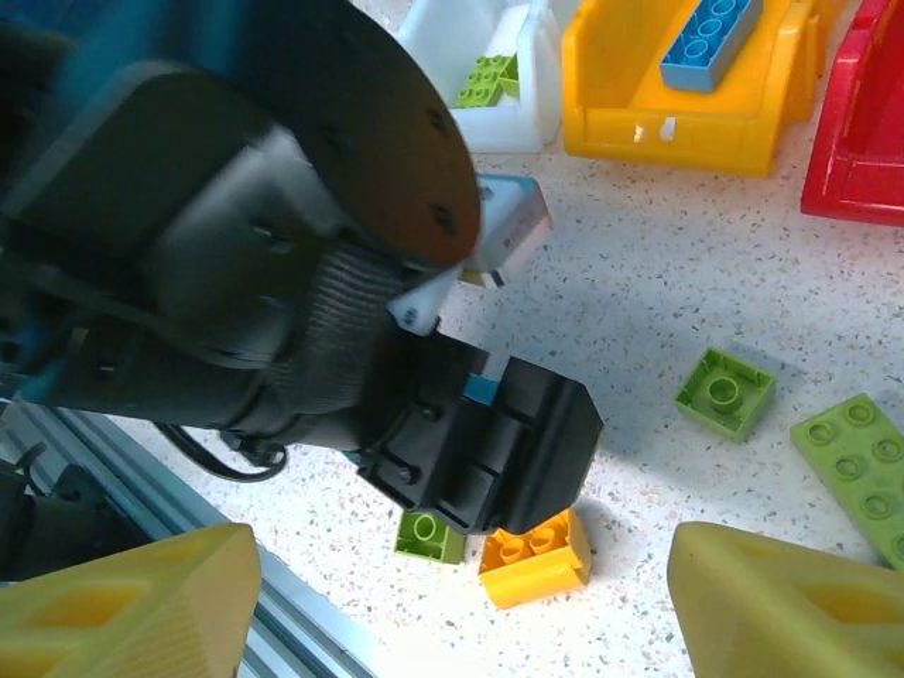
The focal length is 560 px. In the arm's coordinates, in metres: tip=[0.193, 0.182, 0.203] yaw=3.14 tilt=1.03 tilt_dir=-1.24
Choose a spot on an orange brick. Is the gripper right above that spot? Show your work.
Orange brick: at (536, 555)
Spot straight below the gripper: (672, 599)
Gap right in the picture ≈ -0.050 m
Gap up in the picture ≈ 0.019 m
Picture right, in the arm's axes = (cos(yaw), sin(yaw)) = (cos(3.14), sin(3.14)) = (-1.000, 0.002)
Picture up, in the arm's axes = (-sin(yaw), cos(yaw)) = (-0.002, -1.000)
Move = gap right × picture right + gap up × picture up = -0.050 × (-1.000, 0.002) + 0.019 × (-0.002, -1.000) = (0.050, -0.019) m
New position = tip + move = (0.193, 0.182) + (0.050, -0.019) = (0.243, 0.163) m
Length of the move = √(0.050² + (-0.019)²) = 0.053 m
Lined up (within 0.02 m)? 0.053 ≥ 0.02, so no
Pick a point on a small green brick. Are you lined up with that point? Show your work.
Small green brick: at (427, 537)
Spot straight below the gripper: (672, 599)
Gap right in the picture ≈ -0.118 m
Gap up in the picture ≈ 0.034 m
Picture right, in the arm's axes = (cos(yaw), sin(yaw)) = (cos(3.14), sin(3.14)) = (-1.000, 0.002)
Picture up, in the arm's axes = (-sin(yaw), cos(yaw)) = (-0.002, -1.000)
Move = gap right × picture right + gap up × picture up = -0.118 × (-1.000, 0.002) + 0.034 × (-0.002, -1.000) = (0.118, -0.034) m
New position = tip + move = (0.193, 0.182) + (0.118, -0.034) = (0.311, 0.148) m
Length of the move = √(0.118² + (-0.034)²) = 0.123 m
Lined up (within 0.02 m)? 0.123 ≥ 0.02, so no
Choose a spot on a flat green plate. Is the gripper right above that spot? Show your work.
Flat green plate: at (862, 452)
Spot straight below the gripper: (672, 599)
Gap right in the picture ≈ 0.084 m
Gap up in the picture ≈ 0.049 m
Picture right, in the arm's axes = (cos(yaw), sin(yaw)) = (cos(3.14), sin(3.14)) = (-1.000, 0.002)
Picture up, in the arm's axes = (-sin(yaw), cos(yaw)) = (-0.002, -1.000)
Move = gap right × picture right + gap up × picture up = 0.084 × (-1.000, 0.002) + 0.049 × (-0.002, -1.000) = (-0.084, -0.049) m
New position = tip + move = (0.193, 0.182) + (-0.084, -0.049) = (0.109, 0.133) m
Length of the move = √((-0.084)² + (-0.049)²) = 0.097 m
Lined up (within 0.02 m)? 0.097 ≥ 0.02, so no
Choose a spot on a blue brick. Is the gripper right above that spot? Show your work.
Blue brick: at (706, 34)
Spot straight below the gripper: (672, 599)
Gap right in the picture ≈ 0.082 m
Gap up in the picture ≈ 0.303 m
Picture right, in the arm's axes = (cos(yaw), sin(yaw)) = (cos(3.14), sin(3.14)) = (-1.000, 0.002)
Picture up, in the arm's axes = (-sin(yaw), cos(yaw)) = (-0.002, -1.000)
Move = gap right × picture right + gap up × picture up = 0.082 × (-1.000, 0.002) + 0.303 × (-0.002, -1.000) = (-0.083, -0.303) m
New position = tip + move = (0.193, 0.182) + (-0.083, -0.303) = (0.110, -0.121) m
Length of the move = √((-0.083)² + (-0.303)²) = 0.314 m
Lined up (within 0.02 m)? 0.314 ≥ 0.02, so no
